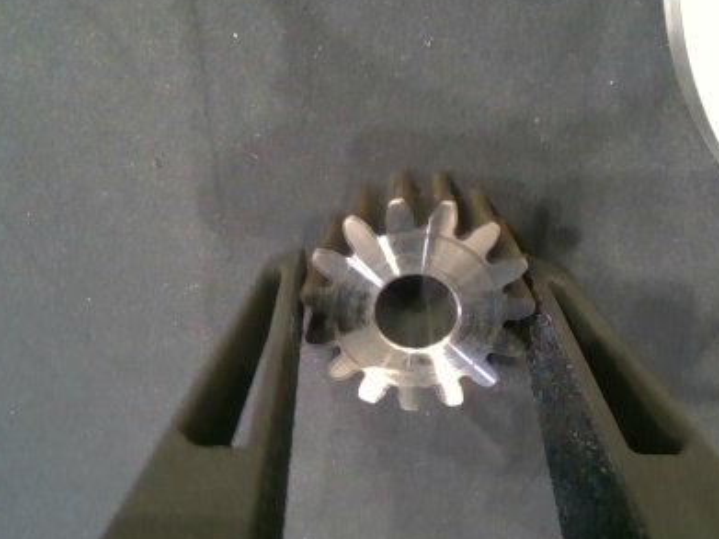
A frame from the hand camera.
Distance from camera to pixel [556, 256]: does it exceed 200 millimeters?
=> no
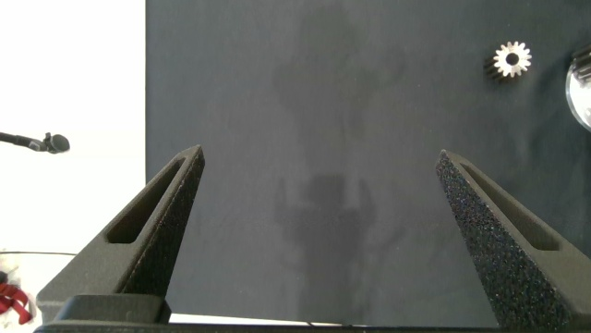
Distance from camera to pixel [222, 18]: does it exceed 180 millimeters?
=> yes
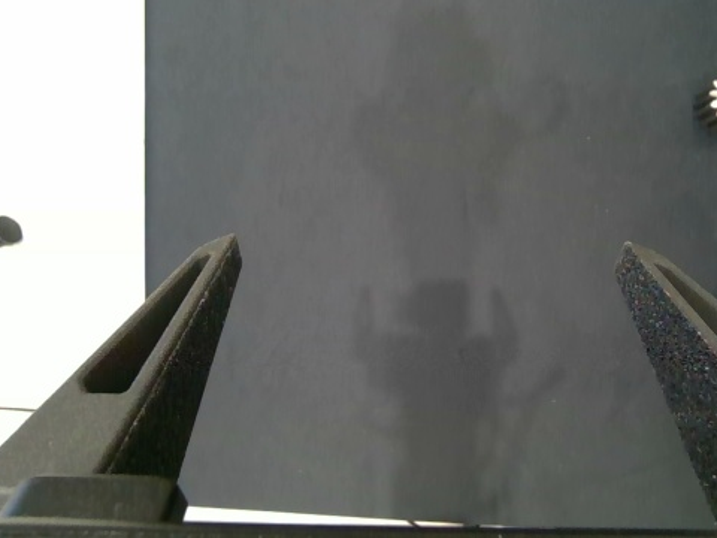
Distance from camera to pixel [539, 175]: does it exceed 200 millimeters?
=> yes
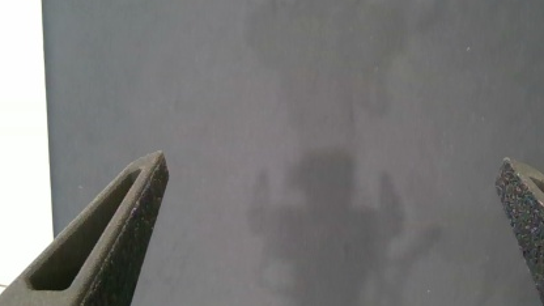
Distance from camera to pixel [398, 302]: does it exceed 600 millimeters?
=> no
